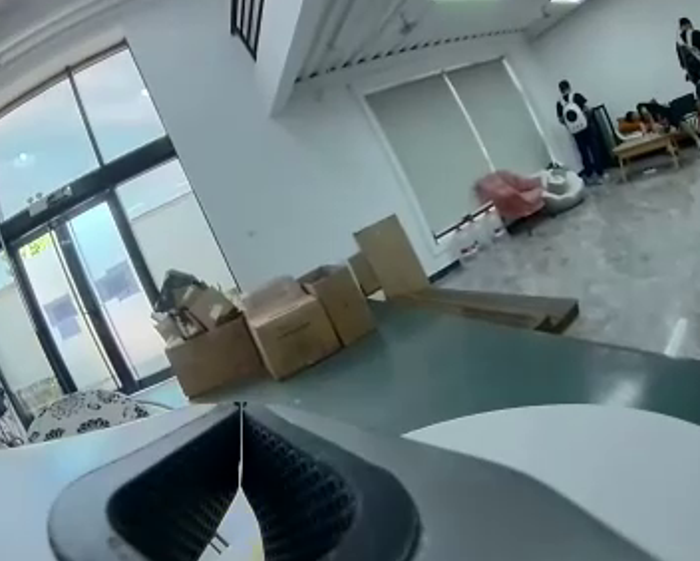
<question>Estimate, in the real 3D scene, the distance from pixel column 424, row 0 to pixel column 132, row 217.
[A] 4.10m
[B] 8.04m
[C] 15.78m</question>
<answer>[A] 4.10m</answer>
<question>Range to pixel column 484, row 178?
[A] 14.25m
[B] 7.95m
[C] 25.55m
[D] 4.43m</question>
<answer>[D] 4.43m</answer>
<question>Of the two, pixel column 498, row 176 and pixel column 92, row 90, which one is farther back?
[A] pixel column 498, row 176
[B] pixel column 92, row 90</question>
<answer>[A] pixel column 498, row 176</answer>
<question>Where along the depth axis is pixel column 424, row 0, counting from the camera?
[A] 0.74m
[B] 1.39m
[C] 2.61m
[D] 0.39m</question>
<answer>[C] 2.61m</answer>
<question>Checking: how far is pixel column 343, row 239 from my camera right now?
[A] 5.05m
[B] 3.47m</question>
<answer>[B] 3.47m</answer>
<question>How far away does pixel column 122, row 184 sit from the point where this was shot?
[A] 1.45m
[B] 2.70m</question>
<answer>[B] 2.70m</answer>
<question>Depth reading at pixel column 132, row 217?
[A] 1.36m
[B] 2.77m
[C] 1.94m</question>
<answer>[B] 2.77m</answer>
